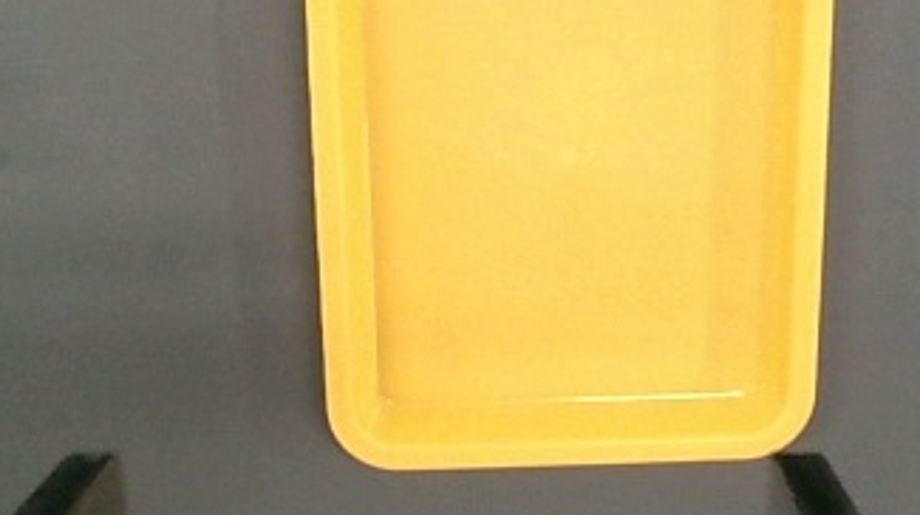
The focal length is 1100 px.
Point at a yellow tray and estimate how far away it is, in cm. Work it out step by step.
Position in the image: (567, 38)
Opposite edges: (315, 156), (824, 150)
Apparent size = √((824 - 315)² + (156 - 150)²) = 509 px
Real size ≈ 26.2 cm
Distance from the camera = focal length · real size / apparent size = 1100 · 26.2 / 509 = 56.6 cm
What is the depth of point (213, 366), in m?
0.614
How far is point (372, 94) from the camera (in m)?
0.581
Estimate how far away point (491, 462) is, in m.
0.599
